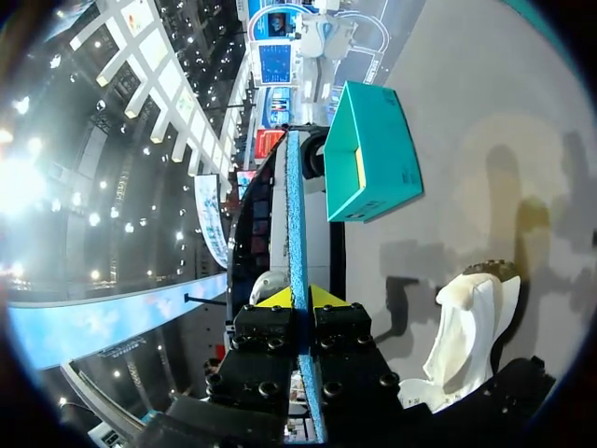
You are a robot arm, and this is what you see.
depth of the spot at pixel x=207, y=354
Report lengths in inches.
Maybe 207.5 inches.

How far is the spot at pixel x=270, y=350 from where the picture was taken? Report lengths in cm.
I'd say 6.9 centimeters.

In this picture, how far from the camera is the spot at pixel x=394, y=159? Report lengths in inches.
Roughly 14.4 inches.

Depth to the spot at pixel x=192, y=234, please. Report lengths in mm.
The depth is 6117 millimeters.

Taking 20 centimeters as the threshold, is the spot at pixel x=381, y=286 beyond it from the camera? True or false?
True.

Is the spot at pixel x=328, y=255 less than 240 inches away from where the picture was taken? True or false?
True.

